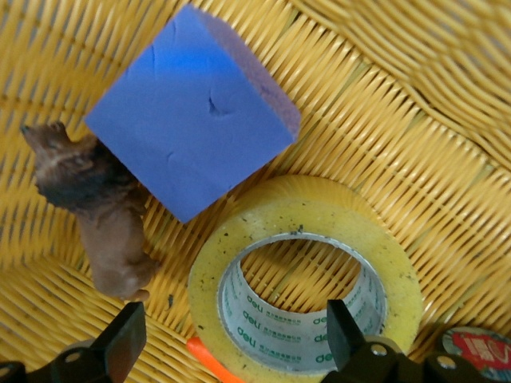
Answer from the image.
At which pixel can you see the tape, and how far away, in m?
x=303, y=275, 0.196 m
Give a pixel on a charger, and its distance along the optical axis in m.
I'd need a view that shows the charger, and this one doesn't.
